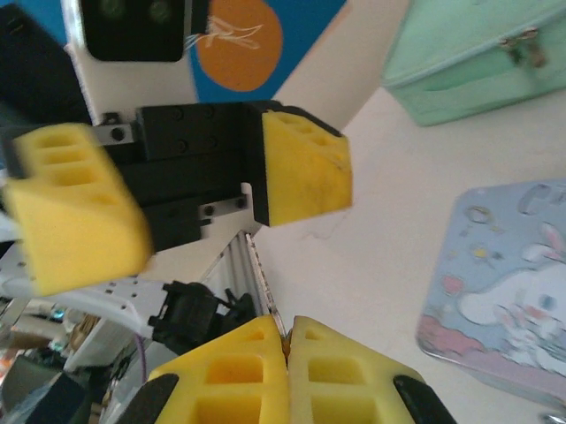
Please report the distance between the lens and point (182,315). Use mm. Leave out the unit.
439
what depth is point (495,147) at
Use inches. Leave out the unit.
14.3
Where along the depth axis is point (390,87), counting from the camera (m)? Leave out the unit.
0.434
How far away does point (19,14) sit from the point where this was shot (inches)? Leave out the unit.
7.1
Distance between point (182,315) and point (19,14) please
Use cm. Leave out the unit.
35.0
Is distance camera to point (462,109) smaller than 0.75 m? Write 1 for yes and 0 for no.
1
